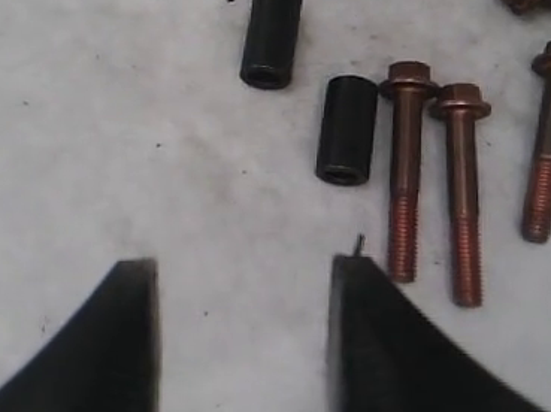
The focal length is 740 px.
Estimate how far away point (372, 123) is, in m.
0.240
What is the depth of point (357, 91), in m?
0.240
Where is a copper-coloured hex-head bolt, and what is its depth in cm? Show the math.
Position in the image: (460, 105)
Edge pixels: (461, 84), (461, 305)
Size in the image = 305 - 84 = 221 px
Physical size ~ 7.2 cm
Depth = focal length * physical size / size in the image = 740 * 7.2 / 221 = 24.1 cm
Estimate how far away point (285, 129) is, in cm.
24.7
